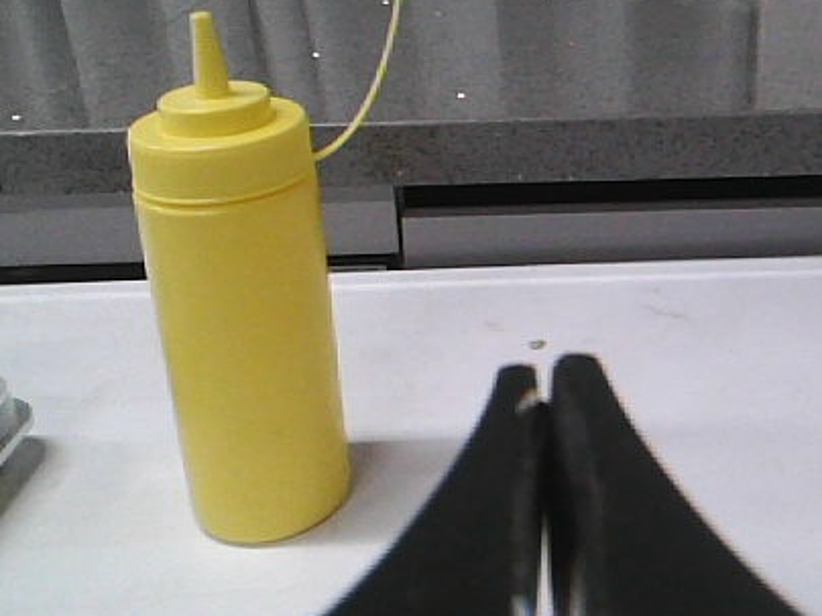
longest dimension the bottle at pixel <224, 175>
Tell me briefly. The longest visible dimension of the bottle at pixel <224, 175> is 19.8 cm.
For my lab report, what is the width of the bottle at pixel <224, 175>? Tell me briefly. The bottle at pixel <224, 175> is roughly 5.9 cm across.
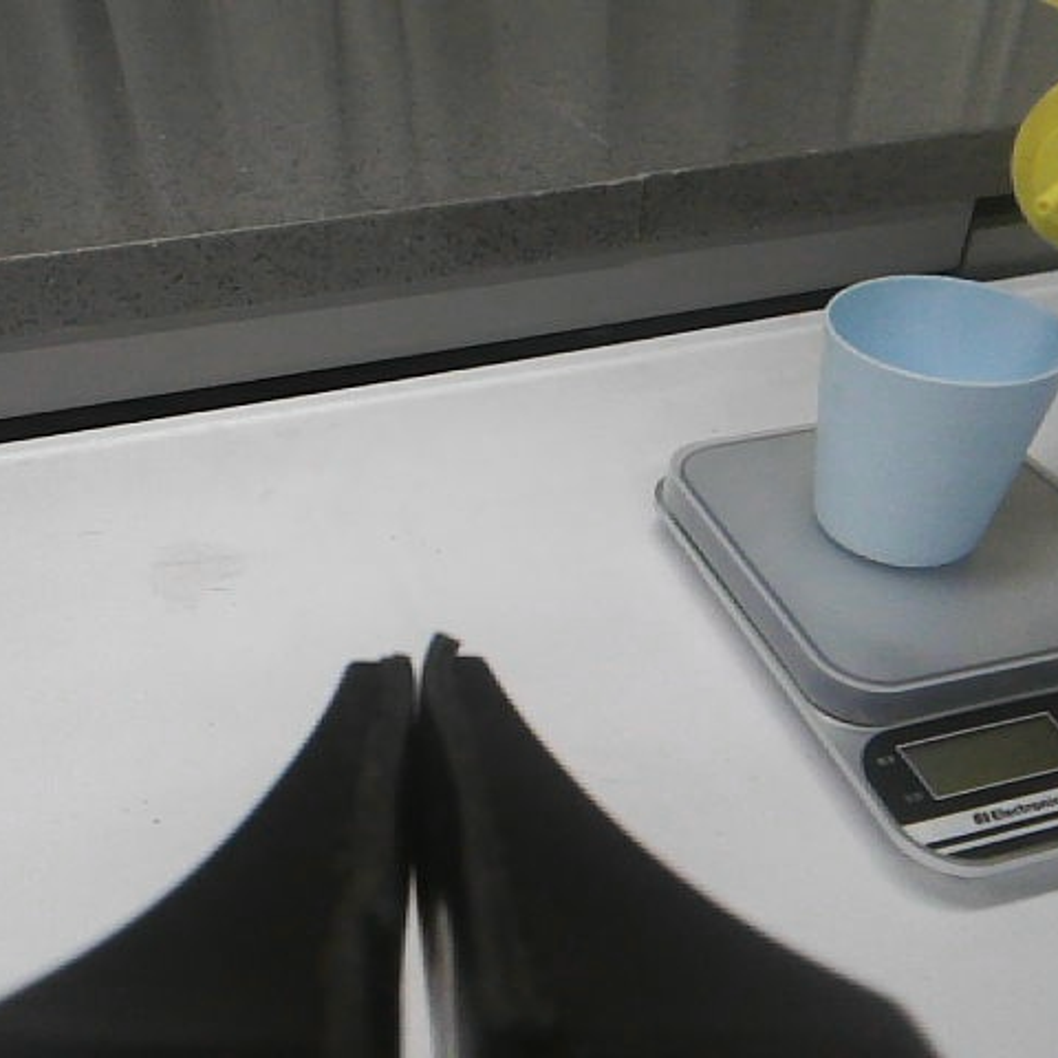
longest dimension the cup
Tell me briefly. The longest visible dimension of the cup is 10.2 cm.
